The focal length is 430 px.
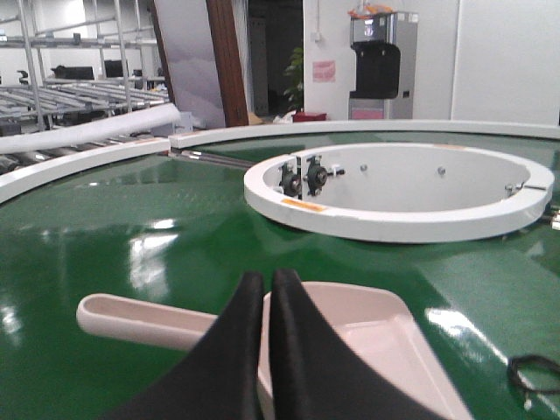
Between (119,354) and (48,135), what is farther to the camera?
(48,135)

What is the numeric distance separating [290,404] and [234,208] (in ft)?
2.365

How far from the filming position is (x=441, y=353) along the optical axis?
0.388m

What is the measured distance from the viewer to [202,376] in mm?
75

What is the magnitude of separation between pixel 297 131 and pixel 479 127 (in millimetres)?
640

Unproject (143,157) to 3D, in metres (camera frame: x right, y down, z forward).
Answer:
(-0.358, -0.100, 1.280)

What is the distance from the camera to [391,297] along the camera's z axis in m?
0.425

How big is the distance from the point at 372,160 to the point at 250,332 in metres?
1.101

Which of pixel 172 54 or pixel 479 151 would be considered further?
pixel 172 54

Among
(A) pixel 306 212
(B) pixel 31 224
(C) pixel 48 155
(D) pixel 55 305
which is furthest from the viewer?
(C) pixel 48 155

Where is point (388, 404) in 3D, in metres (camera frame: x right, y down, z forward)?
(0.019, 0.033, 0.068)

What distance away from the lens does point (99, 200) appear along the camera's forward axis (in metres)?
0.868

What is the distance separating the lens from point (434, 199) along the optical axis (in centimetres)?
110.8

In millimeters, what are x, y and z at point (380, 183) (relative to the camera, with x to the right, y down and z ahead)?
(305, -20, 1148)

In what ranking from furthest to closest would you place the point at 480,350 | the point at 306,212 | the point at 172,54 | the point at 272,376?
the point at 172,54 > the point at 306,212 > the point at 480,350 > the point at 272,376

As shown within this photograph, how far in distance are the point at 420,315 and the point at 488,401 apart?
118 mm

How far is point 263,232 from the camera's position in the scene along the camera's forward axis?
2.222 ft

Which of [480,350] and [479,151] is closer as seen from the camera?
[480,350]

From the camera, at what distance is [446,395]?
0.336 m

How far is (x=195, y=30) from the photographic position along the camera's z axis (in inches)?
74.87

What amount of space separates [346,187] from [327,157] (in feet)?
0.319

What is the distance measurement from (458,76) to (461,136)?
2.109 metres

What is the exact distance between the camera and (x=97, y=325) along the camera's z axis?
0.296 m
